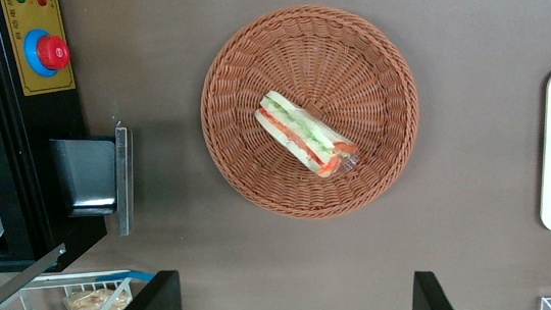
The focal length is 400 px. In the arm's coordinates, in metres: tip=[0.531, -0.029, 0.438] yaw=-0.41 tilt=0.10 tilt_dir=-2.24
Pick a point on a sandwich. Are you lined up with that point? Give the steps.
Sandwich: at (305, 133)
Spot straight below the gripper: (326, 111)
Gap right in the picture: about -0.024 m
Gap up in the picture: about -0.014 m
Picture right, in the arm's axes = (cos(yaw), sin(yaw)) = (cos(-0.41), sin(-0.41)) = (0.917, -0.399)
Picture up, in the arm's axes = (-sin(yaw), cos(yaw)) = (0.399, 0.917)
Move = gap right * picture right + gap up * picture up = -0.024 * (0.917, -0.399) + (-0.014) * (0.399, 0.917) = (-0.028, -0.003) m
New position = tip + move = (0.531, -0.029) + (-0.028, -0.003) = (0.503, -0.032) m
Length of the move = sqrt((-0.028)^2 + (-0.003)^2) = 0.028 m
Lined up (within 0.02 m)? 0.028 >= 0.02, so no
